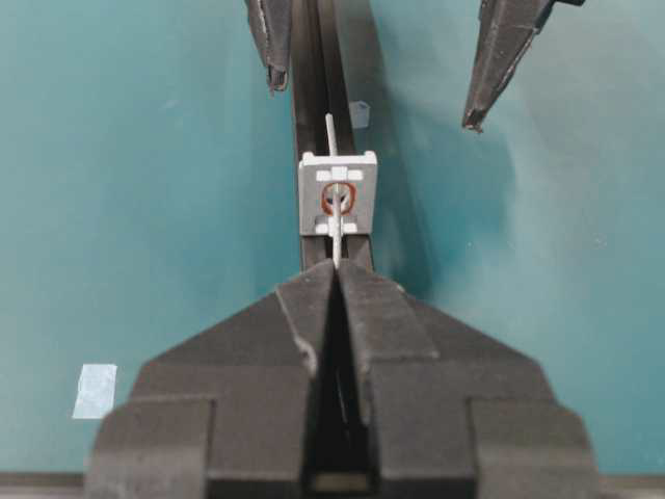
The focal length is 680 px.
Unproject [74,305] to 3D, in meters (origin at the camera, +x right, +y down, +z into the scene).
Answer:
(-0.079, 0.014, 0.211)

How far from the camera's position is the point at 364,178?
0.17 metres

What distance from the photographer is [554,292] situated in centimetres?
23.0

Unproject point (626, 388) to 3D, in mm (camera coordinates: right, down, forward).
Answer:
(92, 40, 208)

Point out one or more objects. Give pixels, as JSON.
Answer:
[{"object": "wire", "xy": [337, 237]}]

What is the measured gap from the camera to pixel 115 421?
2.83 inches

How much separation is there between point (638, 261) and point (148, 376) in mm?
211

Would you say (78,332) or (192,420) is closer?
(192,420)

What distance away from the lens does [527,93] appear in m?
0.30

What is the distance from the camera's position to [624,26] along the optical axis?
1.111ft

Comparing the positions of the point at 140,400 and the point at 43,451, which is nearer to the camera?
the point at 140,400

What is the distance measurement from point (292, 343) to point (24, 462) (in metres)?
0.12

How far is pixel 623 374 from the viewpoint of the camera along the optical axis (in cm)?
21.1

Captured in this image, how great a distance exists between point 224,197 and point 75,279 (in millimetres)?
59

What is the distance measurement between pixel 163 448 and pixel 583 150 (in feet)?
0.82

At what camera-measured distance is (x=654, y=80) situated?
0.31 m

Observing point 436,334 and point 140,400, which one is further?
point 436,334

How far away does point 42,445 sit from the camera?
18.2cm
